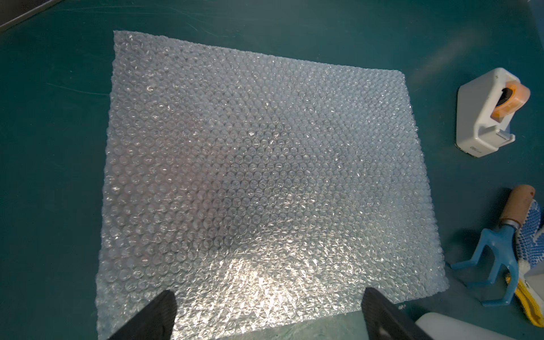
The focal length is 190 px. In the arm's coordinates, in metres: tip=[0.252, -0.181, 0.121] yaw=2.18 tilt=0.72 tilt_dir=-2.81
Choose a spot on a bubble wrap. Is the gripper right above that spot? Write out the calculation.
Bubble wrap: at (250, 176)
Where the gripper would land: (245, 250)
Gap right in the image ≈ 0.003 m
Gap up in the image ≈ 0.072 m
Image right, in the arm's axes = (cos(yaw), sin(yaw)) = (cos(2.18), sin(2.18)) = (-0.572, 0.820)
Image up, in the arm's axes = (-sin(yaw), cos(yaw)) = (-0.820, -0.572)
Move = gap right · image right + gap up · image up = 0.003 · (-0.572, 0.820) + 0.072 · (-0.820, -0.572) = (-0.061, -0.039) m
New position = tip + move = (0.252, -0.181) + (-0.061, -0.039) = (0.191, -0.220) m
Length of the move = √((-0.061)² + (-0.039)²) = 0.072 m
Lined up (within 0.02 m)? 0.072 ≥ 0.02, so no
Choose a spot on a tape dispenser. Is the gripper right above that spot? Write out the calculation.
Tape dispenser: at (482, 118)
Where the gripper would land: (245, 250)
Gap right in the image ≈ 0.334 m
Gap up in the image ≈ 0.162 m
Image right, in the arm's axes = (cos(yaw), sin(yaw)) = (cos(2.18), sin(2.18)) = (-0.572, 0.820)
Image up, in the arm's axes = (-sin(yaw), cos(yaw)) = (-0.820, -0.572)
Move = gap right · image right + gap up · image up = 0.334 · (-0.572, 0.820) + 0.162 · (-0.820, -0.572) = (-0.324, 0.181) m
New position = tip + move = (0.252, -0.181) + (-0.324, 0.181) = (-0.072, 0.000) m
Length of the move = √((-0.324)² + 0.181²) = 0.371 m
Lined up (within 0.02 m)? 0.371 ≥ 0.02, so no
